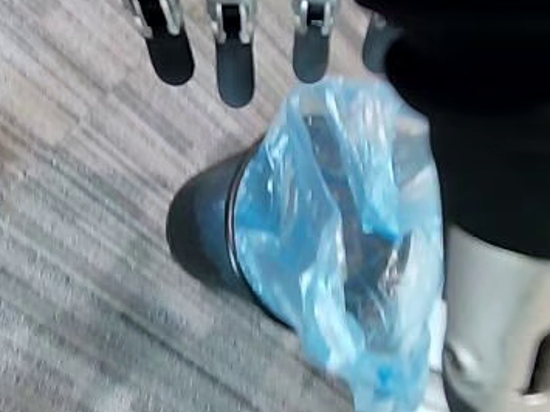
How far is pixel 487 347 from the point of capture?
7.0 cm

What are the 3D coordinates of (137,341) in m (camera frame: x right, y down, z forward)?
(-0.170, 0.167, 0.600)

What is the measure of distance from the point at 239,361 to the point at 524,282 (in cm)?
64.2

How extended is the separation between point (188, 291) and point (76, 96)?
28.6 cm

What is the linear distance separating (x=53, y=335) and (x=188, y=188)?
229 millimetres

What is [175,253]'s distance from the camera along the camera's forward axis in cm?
61.0

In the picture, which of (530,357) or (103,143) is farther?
(103,143)

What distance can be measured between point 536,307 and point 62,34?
0.63 m

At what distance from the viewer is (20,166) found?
1.783 feet

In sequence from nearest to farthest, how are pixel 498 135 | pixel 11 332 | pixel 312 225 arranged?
pixel 498 135
pixel 312 225
pixel 11 332

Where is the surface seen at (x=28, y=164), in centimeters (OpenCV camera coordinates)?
(-28.4, -4.9, 54.8)

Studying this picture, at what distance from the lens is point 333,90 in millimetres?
351

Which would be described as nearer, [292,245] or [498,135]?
[498,135]

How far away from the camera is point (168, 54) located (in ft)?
0.49

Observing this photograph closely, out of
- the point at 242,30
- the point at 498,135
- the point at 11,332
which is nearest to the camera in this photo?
the point at 498,135

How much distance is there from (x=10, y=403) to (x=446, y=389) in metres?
0.58

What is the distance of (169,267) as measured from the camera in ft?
2.04

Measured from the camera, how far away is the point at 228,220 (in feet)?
1.47

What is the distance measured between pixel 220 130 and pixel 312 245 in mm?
373

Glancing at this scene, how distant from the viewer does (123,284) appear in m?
0.59

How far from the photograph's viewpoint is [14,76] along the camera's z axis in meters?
0.54

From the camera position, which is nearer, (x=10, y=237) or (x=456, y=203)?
(x=456, y=203)

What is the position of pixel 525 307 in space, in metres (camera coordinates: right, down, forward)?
(0.034, 0.014, 0.063)
